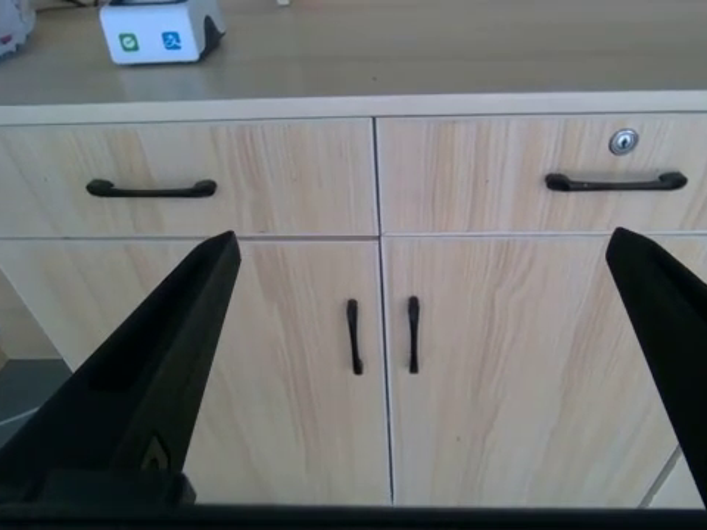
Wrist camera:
At which pixel can you see any drawers, and how far away, in cm? Not visible? Then just say can't see it.
<261, 162>, 42.0 centimeters
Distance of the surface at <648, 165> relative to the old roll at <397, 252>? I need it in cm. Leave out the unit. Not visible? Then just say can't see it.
can't see it
Which is the more faraway one, the surface at <142, 448> or the surface at <139, 155>?
surface at <139, 155>
Is the surface at <374, 331> less than 40 centimeters from the camera?
No
